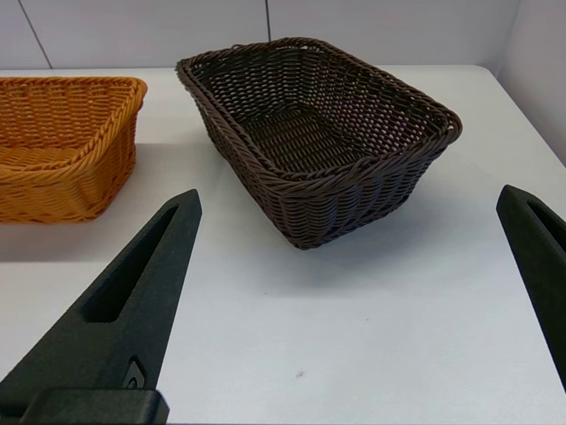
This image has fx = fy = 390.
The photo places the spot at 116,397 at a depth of 2.5 in.
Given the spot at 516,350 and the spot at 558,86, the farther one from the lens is the spot at 558,86.
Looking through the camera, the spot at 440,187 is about 16.5 in away.
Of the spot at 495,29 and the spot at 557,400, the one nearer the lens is the spot at 557,400.
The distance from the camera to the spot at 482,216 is 15.0 in.
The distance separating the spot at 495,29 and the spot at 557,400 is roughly 23.9 in.
